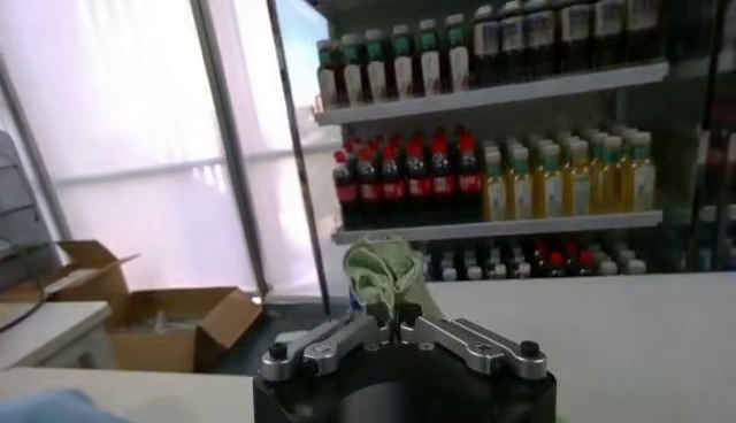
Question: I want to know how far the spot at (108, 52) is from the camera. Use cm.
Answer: Approximately 188.0 cm.

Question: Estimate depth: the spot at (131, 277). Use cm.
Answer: Approximately 228.1 cm.

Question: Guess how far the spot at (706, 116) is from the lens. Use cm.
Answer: Approximately 81.3 cm.

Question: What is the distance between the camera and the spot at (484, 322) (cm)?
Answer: Approximately 52.1 cm.

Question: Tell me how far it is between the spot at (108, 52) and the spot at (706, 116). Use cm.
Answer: Approximately 237.4 cm.

